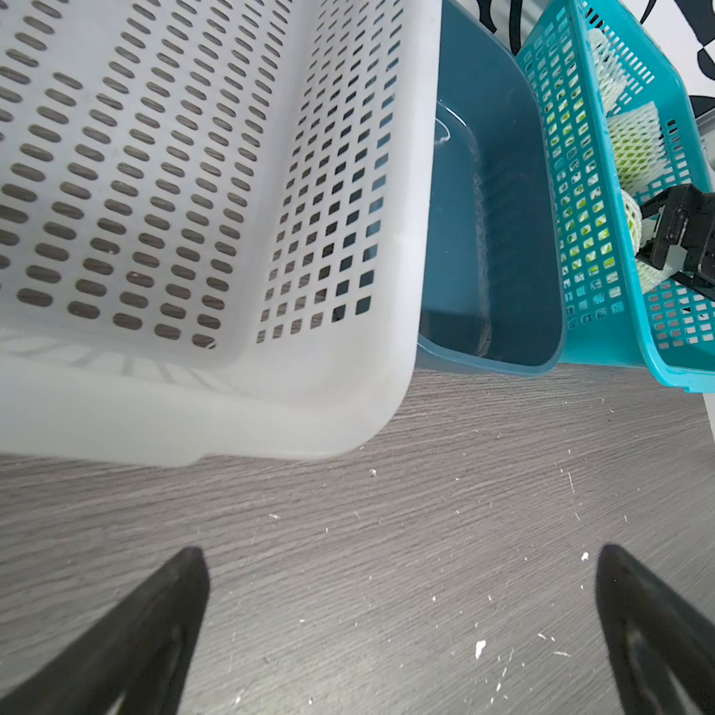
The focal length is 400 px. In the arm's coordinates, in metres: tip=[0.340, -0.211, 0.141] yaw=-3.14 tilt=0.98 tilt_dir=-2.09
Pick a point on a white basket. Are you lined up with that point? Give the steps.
White basket: at (123, 195)
Spot straight below the gripper: (238, 532)
Error right in the image ≈ -0.073 m
Error up in the image ≈ 0.140 m
Image right, in the arm's axes = (cos(yaw), sin(yaw)) = (cos(-3.14), sin(-3.14)) = (-1.000, -0.002)
Image up, in the arm's axes = (-sin(yaw), cos(yaw)) = (0.002, -1.000)
Move = error right × image right + error up × image up = -0.073 × (-1.000, -0.002) + 0.140 × (0.002, -1.000) = (0.073, -0.140) m
Goal = tip + move = (0.340, -0.211) + (0.073, -0.140) = (0.413, -0.351) m
Length of the move = √(0.073² + (-0.140)²) = 0.158 m
Lined up (within 0.02 m)? 0.158 ≥ 0.02, so no
